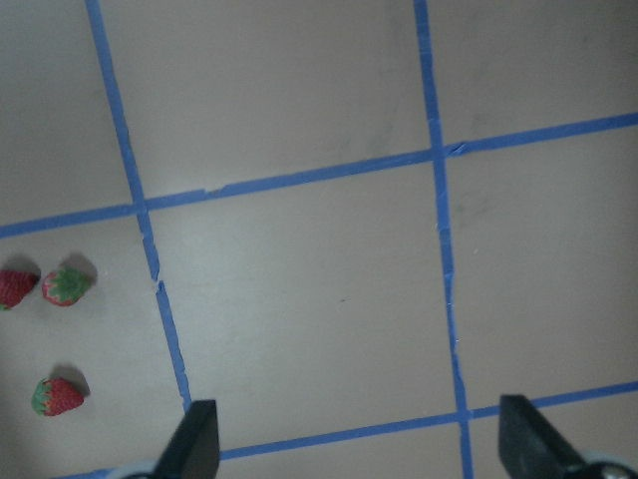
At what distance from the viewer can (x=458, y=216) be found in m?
0.385

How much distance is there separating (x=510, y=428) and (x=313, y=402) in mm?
304

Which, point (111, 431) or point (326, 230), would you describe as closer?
point (326, 230)

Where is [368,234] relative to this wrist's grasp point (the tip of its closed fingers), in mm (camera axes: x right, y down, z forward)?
(28, -64, 226)

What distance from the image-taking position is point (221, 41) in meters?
0.351

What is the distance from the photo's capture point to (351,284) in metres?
0.396

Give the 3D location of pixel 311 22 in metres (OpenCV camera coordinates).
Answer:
(-0.007, -0.165, 0.350)

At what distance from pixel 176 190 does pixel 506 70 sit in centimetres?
27.8

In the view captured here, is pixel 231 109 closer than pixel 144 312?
Yes

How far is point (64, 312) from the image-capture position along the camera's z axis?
395mm

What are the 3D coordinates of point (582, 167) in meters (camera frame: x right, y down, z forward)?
(0.215, -0.060, 0.378)

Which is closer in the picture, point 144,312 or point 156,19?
point 156,19

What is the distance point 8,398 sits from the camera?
0.411 m

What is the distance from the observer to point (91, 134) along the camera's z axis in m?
0.364

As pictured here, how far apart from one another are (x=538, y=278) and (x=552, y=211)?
0.059 meters

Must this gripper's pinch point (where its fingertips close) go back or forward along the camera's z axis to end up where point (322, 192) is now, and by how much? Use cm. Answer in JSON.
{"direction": "forward", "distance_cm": 21.8}

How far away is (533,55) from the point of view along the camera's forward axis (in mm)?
359

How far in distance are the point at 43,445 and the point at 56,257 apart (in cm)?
18.1

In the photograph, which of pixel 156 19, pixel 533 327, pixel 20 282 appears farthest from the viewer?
pixel 533 327

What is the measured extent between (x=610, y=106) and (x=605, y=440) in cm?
30.6

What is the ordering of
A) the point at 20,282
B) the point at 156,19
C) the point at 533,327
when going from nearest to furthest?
the point at 156,19 → the point at 20,282 → the point at 533,327

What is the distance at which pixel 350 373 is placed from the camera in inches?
16.27

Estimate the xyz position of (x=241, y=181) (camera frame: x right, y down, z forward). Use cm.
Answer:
(-6.4, -4.8, 37.5)

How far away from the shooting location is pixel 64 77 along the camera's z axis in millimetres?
354

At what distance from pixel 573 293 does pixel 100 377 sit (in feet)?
1.384

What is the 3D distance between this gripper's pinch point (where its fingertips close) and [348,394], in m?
0.270

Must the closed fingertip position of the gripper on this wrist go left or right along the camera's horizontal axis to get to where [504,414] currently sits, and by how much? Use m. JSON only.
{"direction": "right", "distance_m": 0.043}
